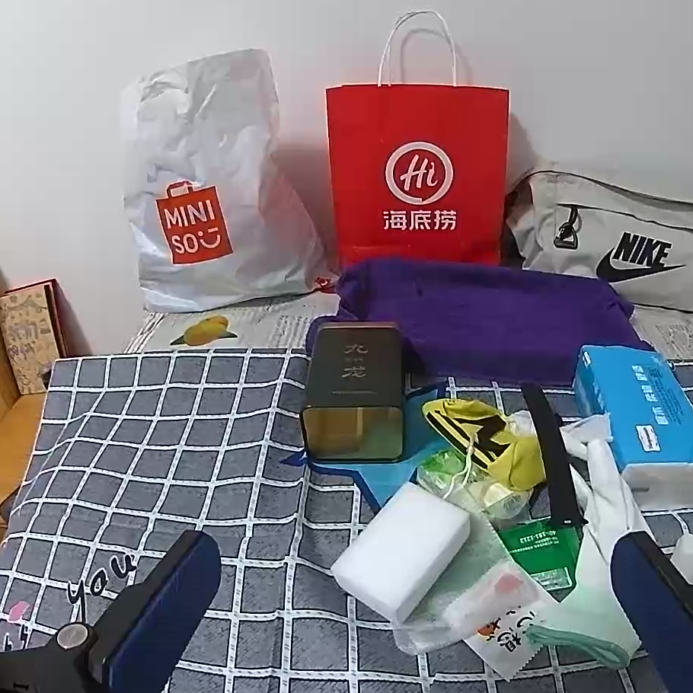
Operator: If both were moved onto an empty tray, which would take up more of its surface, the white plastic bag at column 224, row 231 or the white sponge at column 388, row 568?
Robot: the white plastic bag
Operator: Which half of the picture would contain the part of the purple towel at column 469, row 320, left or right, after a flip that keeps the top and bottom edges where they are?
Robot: left
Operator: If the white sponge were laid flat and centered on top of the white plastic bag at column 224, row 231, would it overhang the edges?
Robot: no
